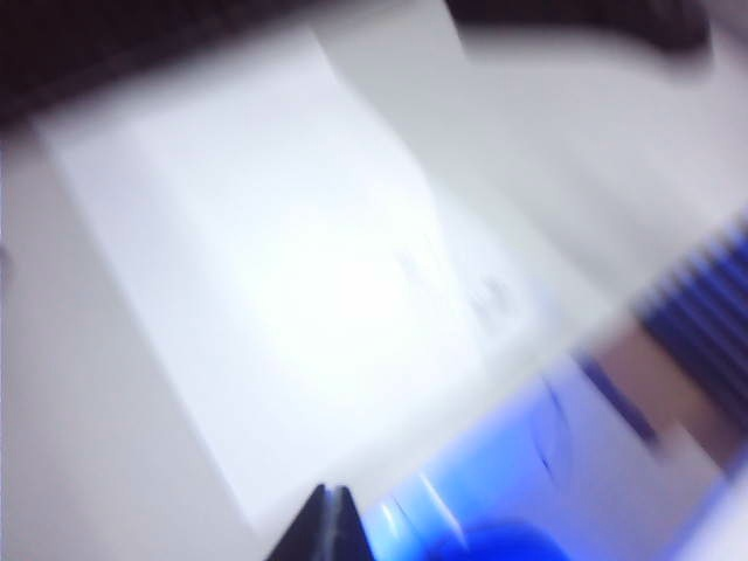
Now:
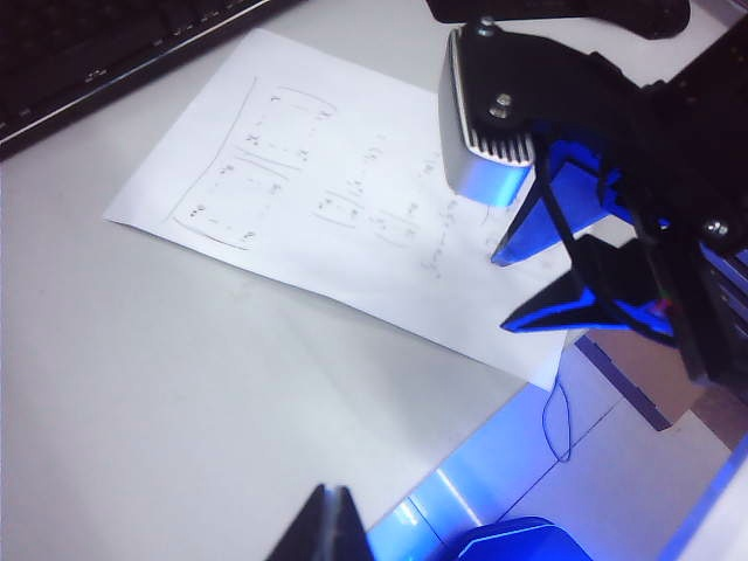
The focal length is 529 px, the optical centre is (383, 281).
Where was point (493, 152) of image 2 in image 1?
moved
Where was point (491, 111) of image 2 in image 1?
moved
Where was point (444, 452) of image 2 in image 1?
[443, 442]
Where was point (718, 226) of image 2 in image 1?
moved
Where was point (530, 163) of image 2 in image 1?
moved
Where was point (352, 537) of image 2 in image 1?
on the gripper
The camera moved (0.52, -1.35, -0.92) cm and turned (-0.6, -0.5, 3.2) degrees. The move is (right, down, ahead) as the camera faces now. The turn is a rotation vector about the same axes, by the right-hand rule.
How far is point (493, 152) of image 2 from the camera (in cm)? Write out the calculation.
In image 1: it moved, so can't triangulate
Estimated depth ≈ 17.2 cm
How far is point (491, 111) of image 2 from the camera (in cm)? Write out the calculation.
In image 1: it moved, so can't triangulate
Estimated depth ≈ 16.8 cm
